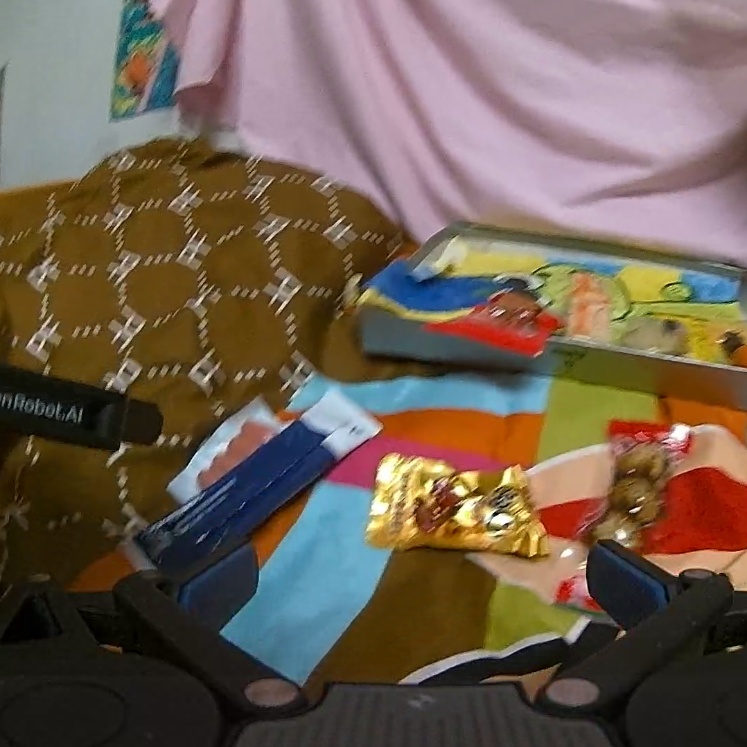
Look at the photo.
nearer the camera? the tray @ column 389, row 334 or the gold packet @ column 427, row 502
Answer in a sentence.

Between the tray @ column 389, row 334 and the gold packet @ column 427, row 502, the one that comes first in depth is the gold packet.

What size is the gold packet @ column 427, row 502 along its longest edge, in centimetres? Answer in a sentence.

The physical length of the gold packet @ column 427, row 502 comes to roughly 9.7 centimetres.

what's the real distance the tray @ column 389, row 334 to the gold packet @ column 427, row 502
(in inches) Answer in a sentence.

The direct distance between the tray @ column 389, row 334 and the gold packet @ column 427, row 502 works out to 6.0 inches.

